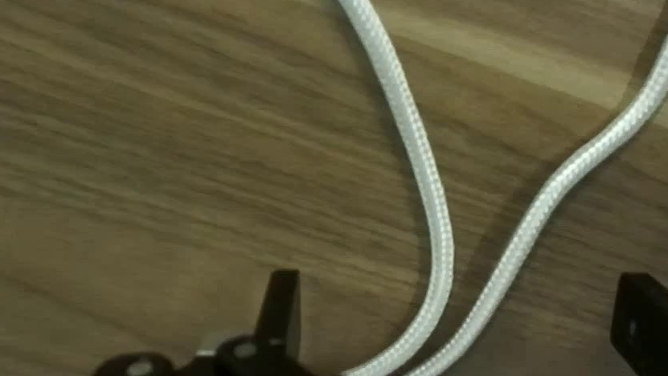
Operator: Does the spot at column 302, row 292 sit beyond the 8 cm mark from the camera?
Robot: Yes
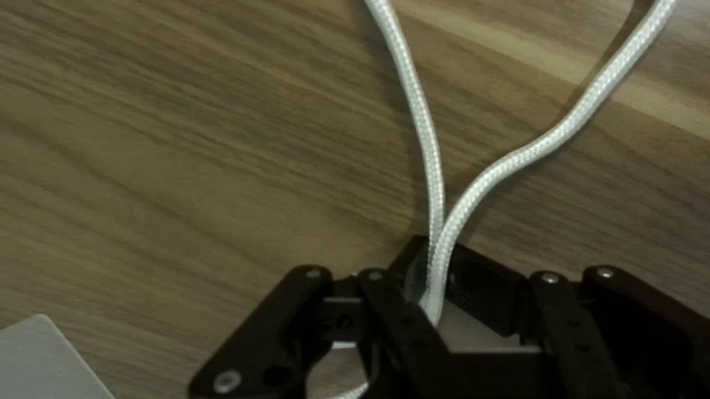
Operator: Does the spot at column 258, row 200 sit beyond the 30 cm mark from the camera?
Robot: No
